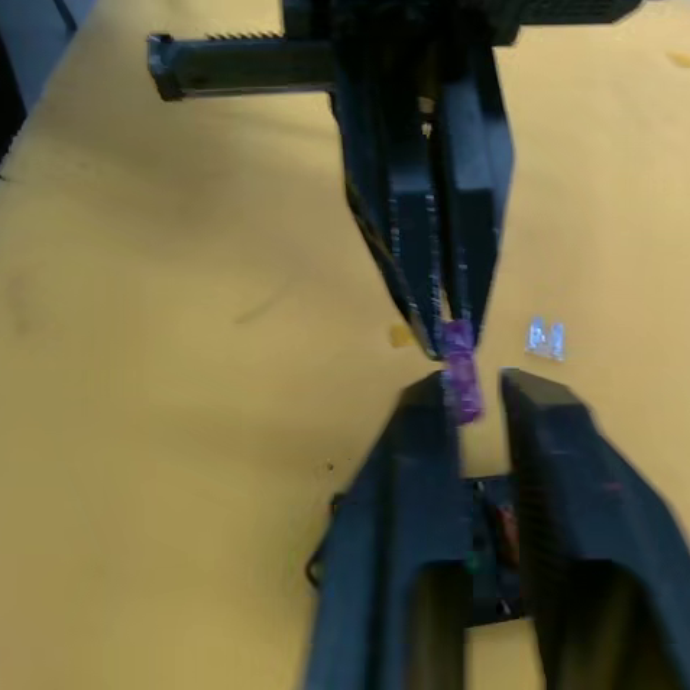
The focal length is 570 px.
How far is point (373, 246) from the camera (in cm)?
11.6
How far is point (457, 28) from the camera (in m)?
0.118
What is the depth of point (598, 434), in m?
0.077
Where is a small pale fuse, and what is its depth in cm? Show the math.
Position in the image: (546, 336)
Endpoints: (527, 333), (563, 343)
Span in the image = √((563 - 527)² + (343 - 333)²) = 37 px
True span ≈ 1.8 cm
Depth = focal length · true span / span in the image = 570 · 1.8 / 37 = 27.7 cm
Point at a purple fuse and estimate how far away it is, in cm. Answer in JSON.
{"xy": [462, 379], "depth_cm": 9.4}
